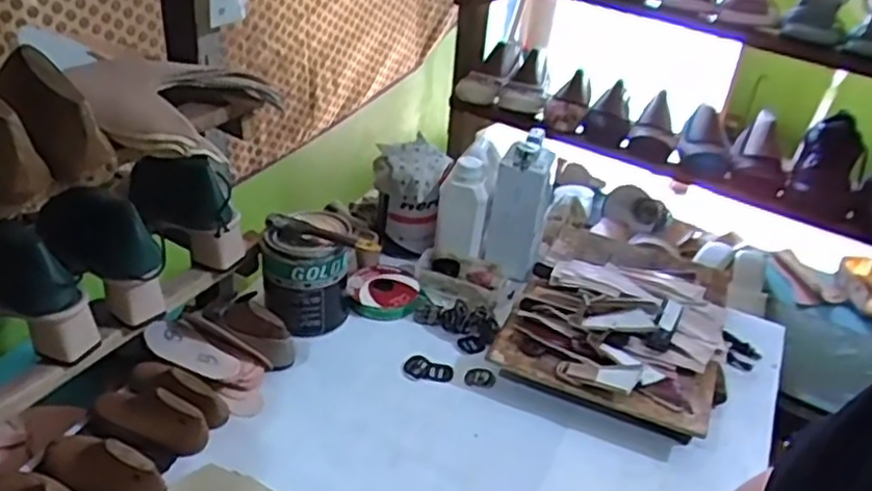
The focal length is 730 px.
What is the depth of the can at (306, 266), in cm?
93.4
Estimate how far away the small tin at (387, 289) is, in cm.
100.1
